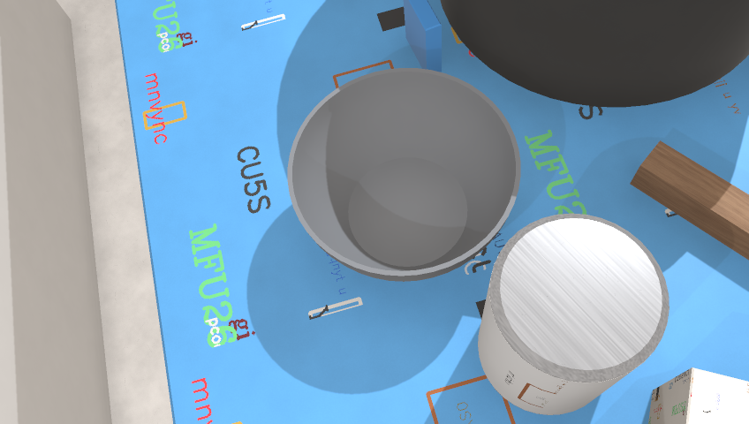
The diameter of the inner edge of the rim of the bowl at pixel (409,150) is 0.120m.
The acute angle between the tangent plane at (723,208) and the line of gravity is 90 deg.
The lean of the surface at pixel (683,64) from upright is 2 deg.
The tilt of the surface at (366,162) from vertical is 32 deg.
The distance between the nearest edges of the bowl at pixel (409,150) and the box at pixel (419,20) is 0.040m.
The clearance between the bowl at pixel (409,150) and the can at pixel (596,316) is 0.015m.
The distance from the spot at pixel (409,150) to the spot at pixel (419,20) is 0.080m.
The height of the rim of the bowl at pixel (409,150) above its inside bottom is 0.060m.
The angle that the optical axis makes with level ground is 66 deg.
